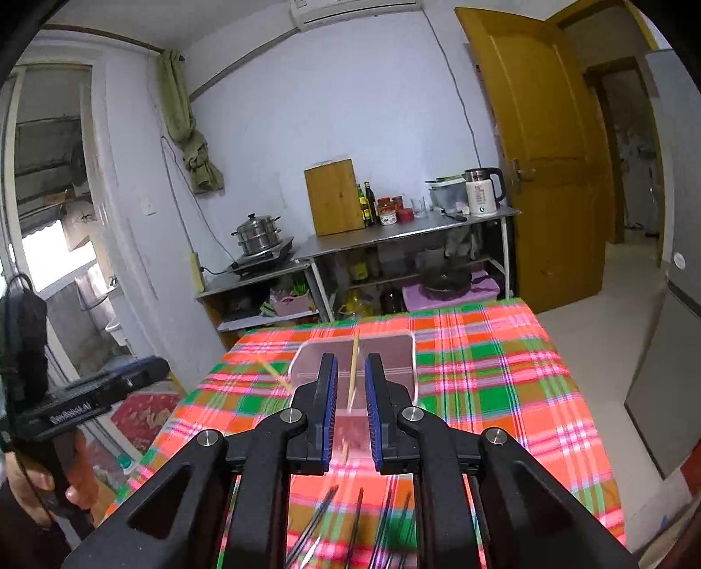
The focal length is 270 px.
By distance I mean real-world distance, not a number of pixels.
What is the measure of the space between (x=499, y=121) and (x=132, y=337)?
278.1 centimetres

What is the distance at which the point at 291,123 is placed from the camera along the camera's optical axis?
149.6 centimetres

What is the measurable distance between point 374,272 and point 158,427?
1.811m

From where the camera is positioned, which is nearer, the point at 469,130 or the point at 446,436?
the point at 446,436

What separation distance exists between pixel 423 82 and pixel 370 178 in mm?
763

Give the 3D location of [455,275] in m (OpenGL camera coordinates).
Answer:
(0.581, 0.051, -1.425)

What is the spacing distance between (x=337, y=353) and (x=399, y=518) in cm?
22.8

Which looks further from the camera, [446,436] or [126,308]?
[126,308]

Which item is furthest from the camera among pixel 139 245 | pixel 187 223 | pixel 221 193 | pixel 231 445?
pixel 221 193

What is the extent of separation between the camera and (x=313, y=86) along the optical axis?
1391 millimetres

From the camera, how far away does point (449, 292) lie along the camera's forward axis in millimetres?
1372

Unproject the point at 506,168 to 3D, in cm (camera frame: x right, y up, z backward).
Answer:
(84.3, 63.7, -120.5)

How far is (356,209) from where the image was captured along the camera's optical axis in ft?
5.261

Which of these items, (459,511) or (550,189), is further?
(550,189)

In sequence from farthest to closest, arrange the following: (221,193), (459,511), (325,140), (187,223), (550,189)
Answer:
1. (221,193)
2. (325,140)
3. (187,223)
4. (550,189)
5. (459,511)

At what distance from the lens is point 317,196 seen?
164.2cm

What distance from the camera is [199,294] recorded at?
142.3 cm

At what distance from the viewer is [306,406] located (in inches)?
3.31

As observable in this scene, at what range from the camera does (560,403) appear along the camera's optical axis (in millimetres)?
262

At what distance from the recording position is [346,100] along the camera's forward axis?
4.663 feet

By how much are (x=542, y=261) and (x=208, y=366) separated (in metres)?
2.128

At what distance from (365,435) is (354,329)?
1.177ft

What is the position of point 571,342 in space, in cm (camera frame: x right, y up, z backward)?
(126.9, -31.4, -114.4)
